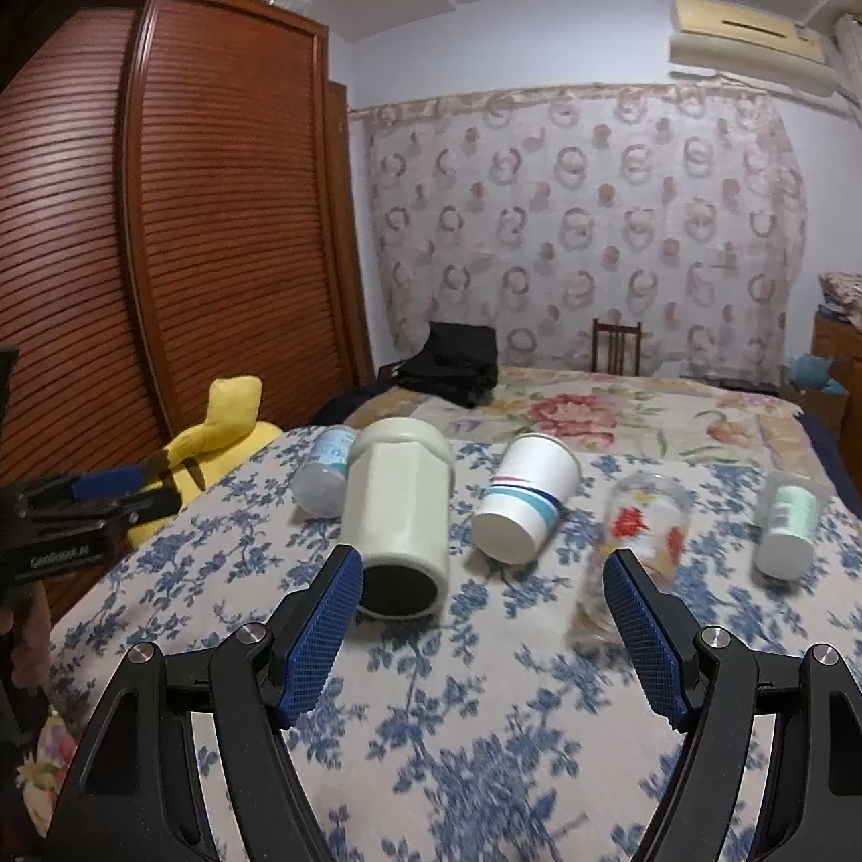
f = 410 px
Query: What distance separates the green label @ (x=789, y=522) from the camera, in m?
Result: 0.230 m.
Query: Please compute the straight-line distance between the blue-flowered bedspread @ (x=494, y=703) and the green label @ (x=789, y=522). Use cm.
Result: 23.1 cm.
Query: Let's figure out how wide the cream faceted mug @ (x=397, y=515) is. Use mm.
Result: 70 mm.
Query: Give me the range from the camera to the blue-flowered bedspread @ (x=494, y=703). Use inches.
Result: 7.6 in.
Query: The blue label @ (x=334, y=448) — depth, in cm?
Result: 36.0 cm.
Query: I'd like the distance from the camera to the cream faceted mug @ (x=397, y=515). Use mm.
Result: 240 mm.
